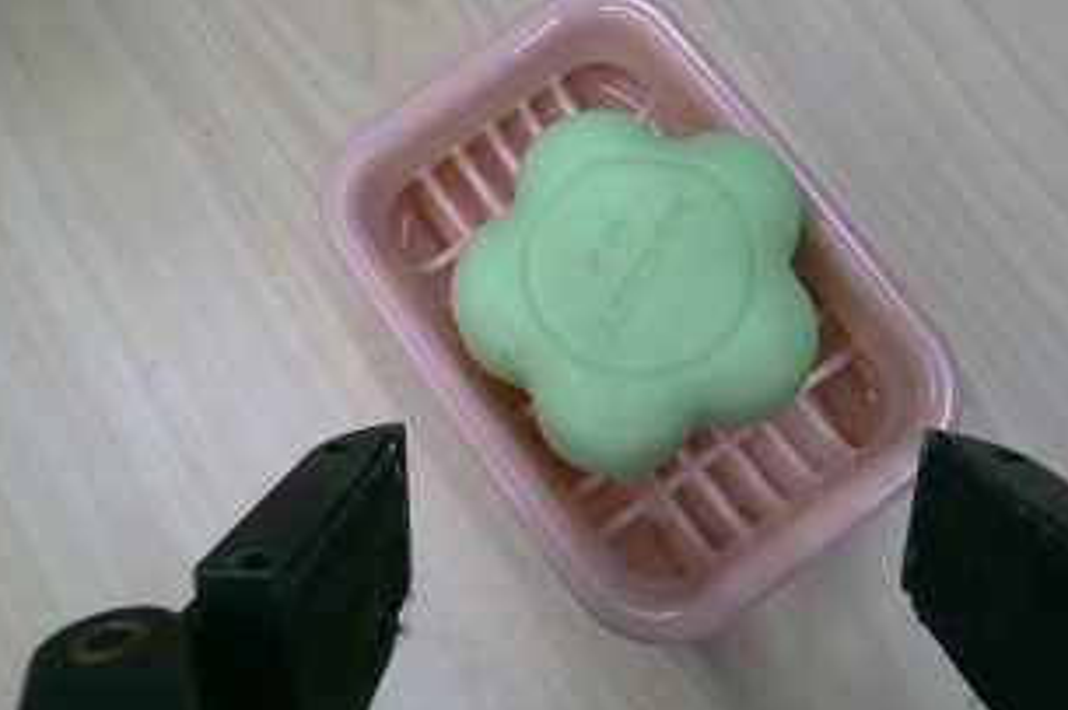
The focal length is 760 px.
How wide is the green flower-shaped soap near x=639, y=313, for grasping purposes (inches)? About 2.5 inches
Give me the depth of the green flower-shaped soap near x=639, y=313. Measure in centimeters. About 12.6 centimeters
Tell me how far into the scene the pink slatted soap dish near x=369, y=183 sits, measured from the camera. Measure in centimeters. About 15.6 centimeters
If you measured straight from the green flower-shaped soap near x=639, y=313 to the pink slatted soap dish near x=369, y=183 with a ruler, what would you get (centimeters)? About 6.8 centimeters
